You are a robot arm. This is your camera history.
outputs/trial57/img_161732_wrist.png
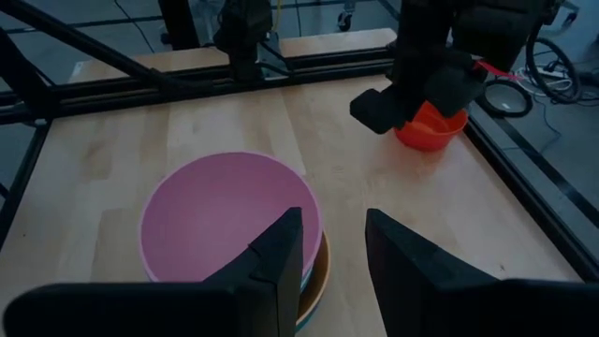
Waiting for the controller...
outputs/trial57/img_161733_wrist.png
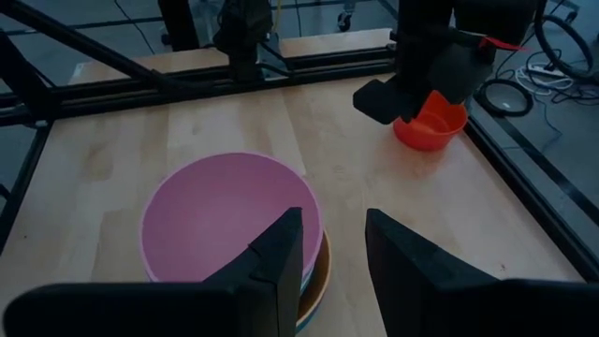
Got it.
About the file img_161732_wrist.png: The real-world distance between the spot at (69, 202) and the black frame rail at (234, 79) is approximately 34.6 cm.
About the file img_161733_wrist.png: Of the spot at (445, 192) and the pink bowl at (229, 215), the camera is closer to the pink bowl at (229, 215).
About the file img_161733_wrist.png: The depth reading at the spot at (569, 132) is 161.4 cm.
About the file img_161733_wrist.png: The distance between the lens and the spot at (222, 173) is 30.6 cm.
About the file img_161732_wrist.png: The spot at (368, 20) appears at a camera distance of 243.9 cm.
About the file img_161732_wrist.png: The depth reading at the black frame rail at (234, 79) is 60.1 cm.
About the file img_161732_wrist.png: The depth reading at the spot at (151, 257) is 23.4 cm.
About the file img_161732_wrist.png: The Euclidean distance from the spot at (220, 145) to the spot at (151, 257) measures 30.5 cm.
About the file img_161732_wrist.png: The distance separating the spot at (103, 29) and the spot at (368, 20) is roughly 200.2 cm.
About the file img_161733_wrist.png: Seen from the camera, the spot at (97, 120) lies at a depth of 55.6 cm.
